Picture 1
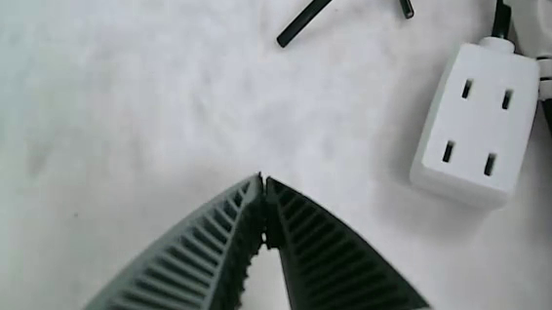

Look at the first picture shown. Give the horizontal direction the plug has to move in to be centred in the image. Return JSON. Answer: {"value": "left"}
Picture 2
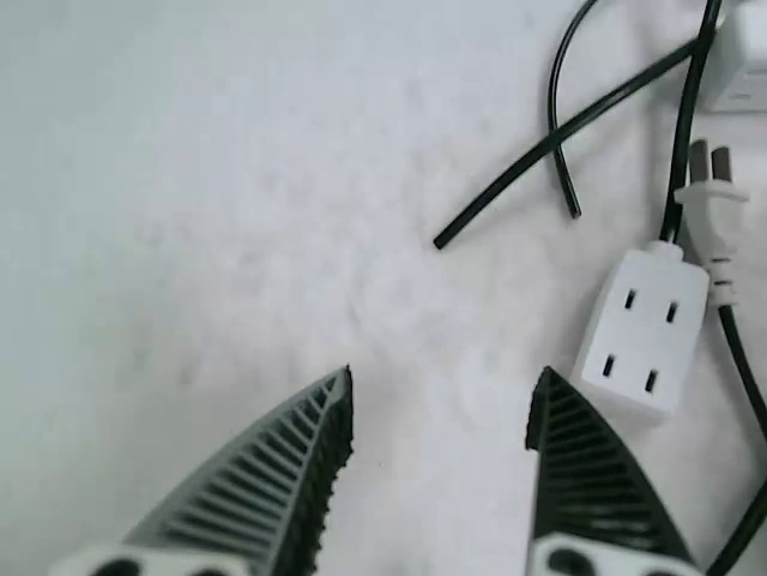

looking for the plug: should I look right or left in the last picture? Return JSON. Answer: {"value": "right"}
